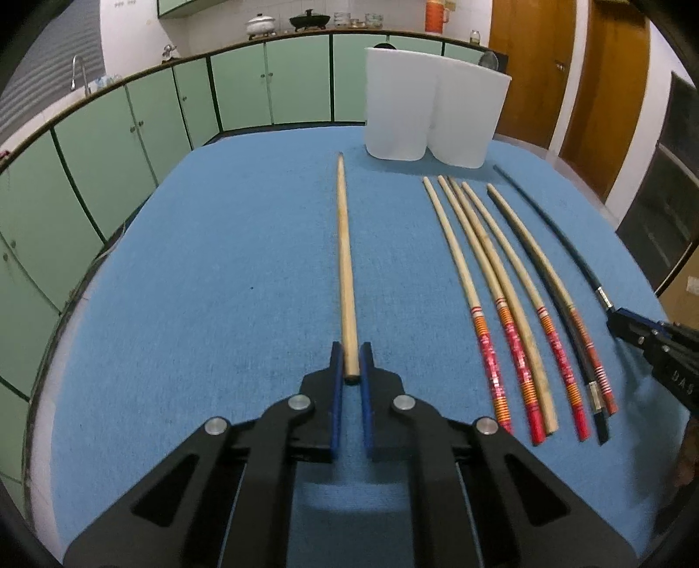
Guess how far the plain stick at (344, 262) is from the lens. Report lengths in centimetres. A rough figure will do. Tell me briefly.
The depth of the plain stick at (344, 262) is 16 centimeters.
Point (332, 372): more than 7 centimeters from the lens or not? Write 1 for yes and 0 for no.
1
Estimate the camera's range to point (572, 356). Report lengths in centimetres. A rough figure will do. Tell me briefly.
The z-distance from the camera to point (572, 356) is 12 centimeters.
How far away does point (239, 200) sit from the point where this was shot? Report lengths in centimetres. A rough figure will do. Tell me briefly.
Measured from the camera, point (239, 200) is 22 centimeters away.
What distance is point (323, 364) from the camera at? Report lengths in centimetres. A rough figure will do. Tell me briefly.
Measured from the camera, point (323, 364) is 12 centimeters away.
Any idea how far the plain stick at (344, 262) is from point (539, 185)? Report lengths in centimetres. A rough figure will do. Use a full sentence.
The estimated distance from point (539, 185) to the plain stick at (344, 262) is 28 centimeters.
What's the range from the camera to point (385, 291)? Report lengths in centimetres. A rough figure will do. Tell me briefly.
By my estimate, point (385, 291) is 15 centimeters from the camera.
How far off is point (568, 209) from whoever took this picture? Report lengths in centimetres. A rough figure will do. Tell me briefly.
Along the camera's viewing axis, point (568, 209) is 23 centimeters out.
